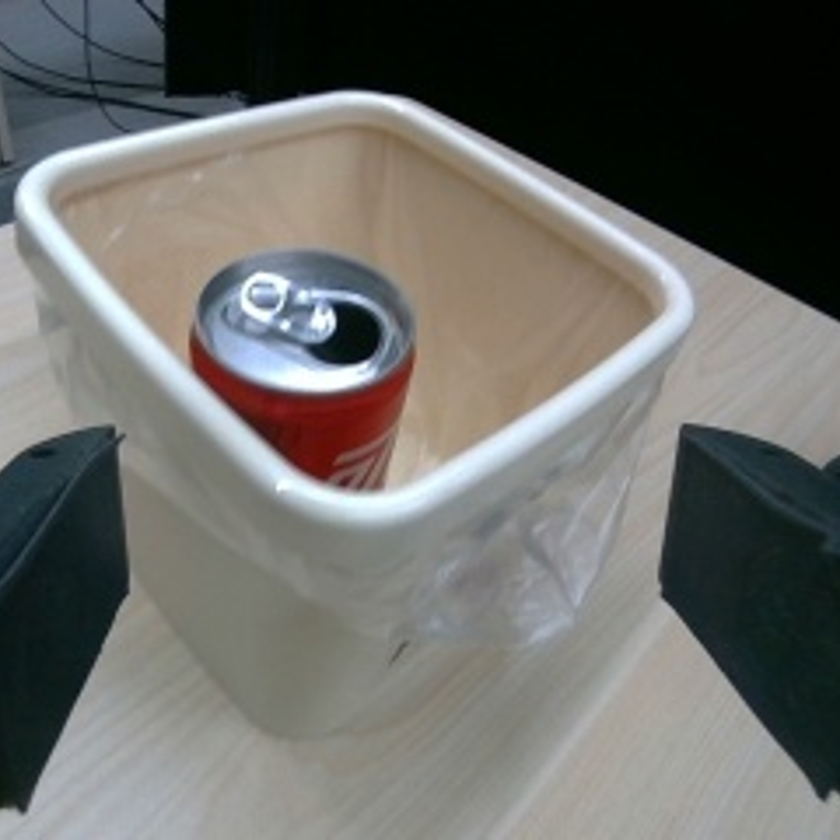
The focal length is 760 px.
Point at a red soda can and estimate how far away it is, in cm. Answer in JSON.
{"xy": [302, 379], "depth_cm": 17.5}
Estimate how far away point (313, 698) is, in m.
0.242
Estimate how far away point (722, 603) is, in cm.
8.5
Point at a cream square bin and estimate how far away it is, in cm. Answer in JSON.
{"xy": [334, 684], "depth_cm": 23.4}
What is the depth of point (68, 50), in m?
1.973
